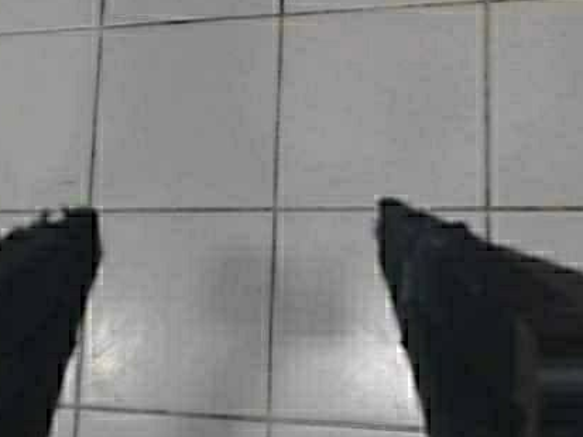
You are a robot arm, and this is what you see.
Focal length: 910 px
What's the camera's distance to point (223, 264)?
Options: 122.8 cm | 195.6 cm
122.8 cm
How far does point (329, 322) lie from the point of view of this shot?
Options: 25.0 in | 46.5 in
46.5 in
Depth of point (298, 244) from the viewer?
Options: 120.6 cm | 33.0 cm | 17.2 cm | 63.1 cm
120.6 cm
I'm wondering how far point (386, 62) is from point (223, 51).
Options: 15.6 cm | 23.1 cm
23.1 cm
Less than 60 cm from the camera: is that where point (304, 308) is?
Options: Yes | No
No
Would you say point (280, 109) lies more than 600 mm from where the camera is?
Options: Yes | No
Yes
